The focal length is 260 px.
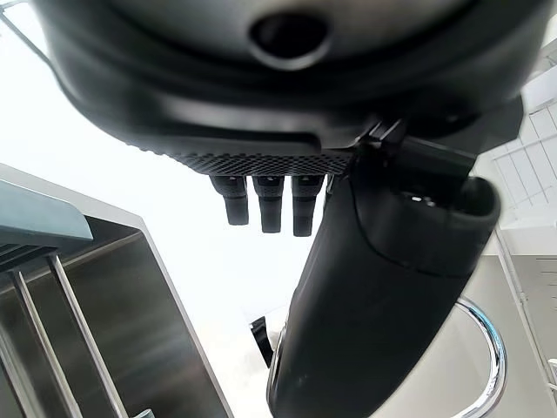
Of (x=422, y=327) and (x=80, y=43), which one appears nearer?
(x=80, y=43)

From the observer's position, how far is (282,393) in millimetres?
95

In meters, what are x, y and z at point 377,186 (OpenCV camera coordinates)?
(0.018, -0.007, 0.055)

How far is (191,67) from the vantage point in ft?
0.14

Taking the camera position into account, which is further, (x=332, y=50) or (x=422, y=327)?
(x=422, y=327)

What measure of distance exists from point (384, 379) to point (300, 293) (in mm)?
32

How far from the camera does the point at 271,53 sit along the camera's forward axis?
4.4 centimetres

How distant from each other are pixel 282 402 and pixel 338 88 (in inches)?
4.01

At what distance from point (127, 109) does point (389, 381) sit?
0.09 meters

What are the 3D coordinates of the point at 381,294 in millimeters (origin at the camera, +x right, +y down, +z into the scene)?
(21, 18, 62)

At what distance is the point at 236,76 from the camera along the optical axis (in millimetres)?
46

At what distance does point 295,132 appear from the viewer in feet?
0.18

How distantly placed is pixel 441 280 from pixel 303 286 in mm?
36

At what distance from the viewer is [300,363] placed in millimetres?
82

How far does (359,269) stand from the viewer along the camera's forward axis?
0.06 meters

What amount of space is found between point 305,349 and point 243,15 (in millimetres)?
80

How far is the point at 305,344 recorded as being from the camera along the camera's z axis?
0.257 feet

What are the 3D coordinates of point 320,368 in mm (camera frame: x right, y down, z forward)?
(9, 44, 78)

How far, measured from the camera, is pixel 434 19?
4.0cm

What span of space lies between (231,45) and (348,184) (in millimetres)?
36
